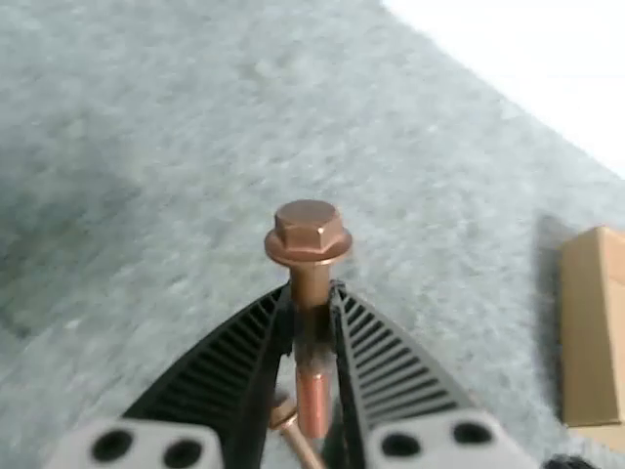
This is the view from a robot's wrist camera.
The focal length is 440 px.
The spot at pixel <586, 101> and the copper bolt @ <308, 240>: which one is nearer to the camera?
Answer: copper bolt @ <308, 240>
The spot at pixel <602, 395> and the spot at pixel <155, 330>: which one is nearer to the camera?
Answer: spot at pixel <155, 330>
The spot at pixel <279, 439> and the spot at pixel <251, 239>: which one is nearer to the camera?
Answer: spot at pixel <279, 439>
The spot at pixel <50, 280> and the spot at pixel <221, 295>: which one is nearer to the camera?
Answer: spot at pixel <50, 280>
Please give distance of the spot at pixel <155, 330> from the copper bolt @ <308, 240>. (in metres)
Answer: 0.146
